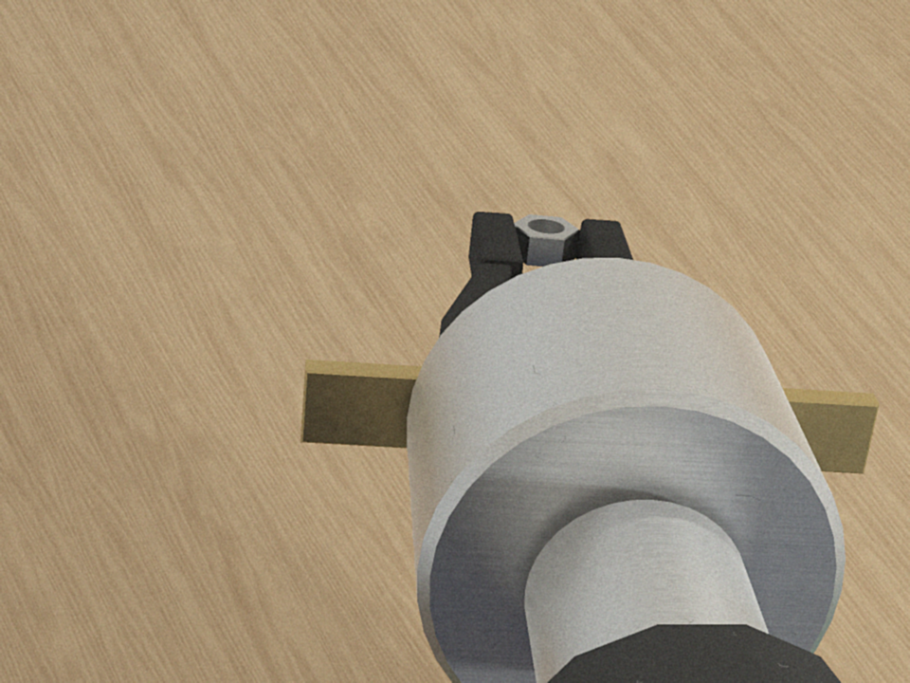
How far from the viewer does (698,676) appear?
266 mm

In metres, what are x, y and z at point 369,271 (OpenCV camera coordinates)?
(-0.101, -0.082, 2.131)

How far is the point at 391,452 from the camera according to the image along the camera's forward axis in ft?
6.464

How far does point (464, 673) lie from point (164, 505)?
159.2 centimetres

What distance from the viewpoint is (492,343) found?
360 millimetres

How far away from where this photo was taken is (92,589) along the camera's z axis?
1836 millimetres

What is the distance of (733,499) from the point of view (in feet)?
1.096

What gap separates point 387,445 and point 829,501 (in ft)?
0.343

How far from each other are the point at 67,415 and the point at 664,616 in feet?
5.688

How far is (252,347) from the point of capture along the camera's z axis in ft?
6.715

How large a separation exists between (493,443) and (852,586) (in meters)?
1.649

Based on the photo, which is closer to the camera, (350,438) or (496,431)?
(496,431)

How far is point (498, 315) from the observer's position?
0.369 m

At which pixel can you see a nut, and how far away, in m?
[546,240], 0.483 m

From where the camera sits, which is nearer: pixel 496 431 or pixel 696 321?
pixel 496 431

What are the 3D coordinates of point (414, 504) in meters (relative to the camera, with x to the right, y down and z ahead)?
(-0.008, 0.032, 0.358)

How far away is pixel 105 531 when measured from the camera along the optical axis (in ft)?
6.169
